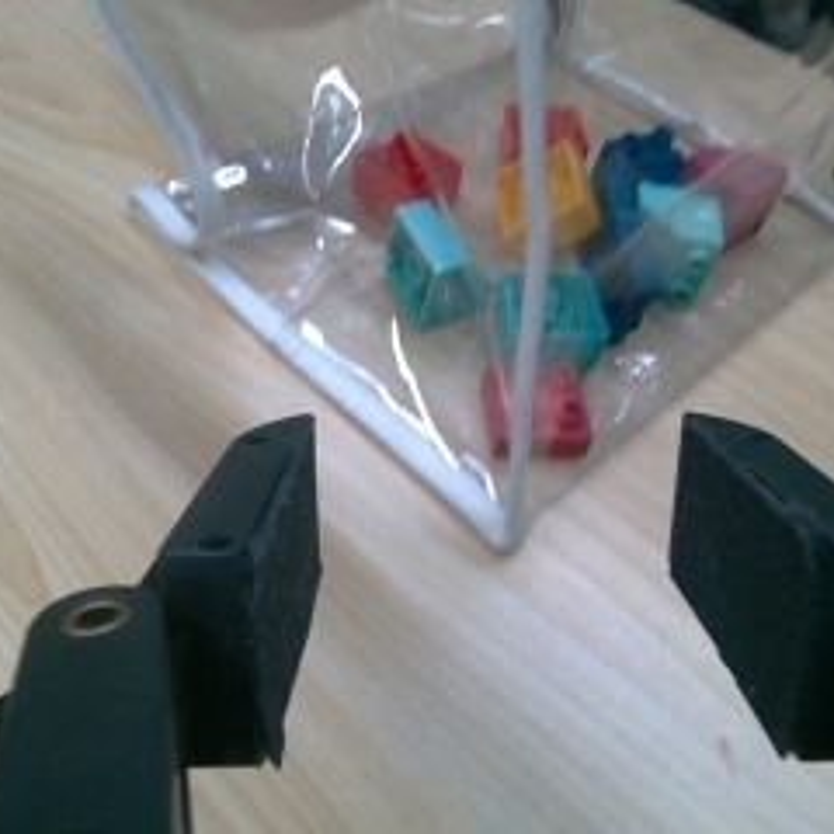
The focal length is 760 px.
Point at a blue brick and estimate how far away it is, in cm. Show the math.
Pixel: (432, 269)
Endpoints: (407, 203), (447, 322)
Size in the image = √((447 − 407)² + (322 − 203)²) = 126 px
True size ≈ 4.3 cm
Distance = focal length × true size ÷ size in the image = 760 × 4.3 ÷ 126 = 25.9 cm
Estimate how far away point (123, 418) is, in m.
0.238
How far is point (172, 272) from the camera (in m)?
0.278
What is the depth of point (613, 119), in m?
0.372
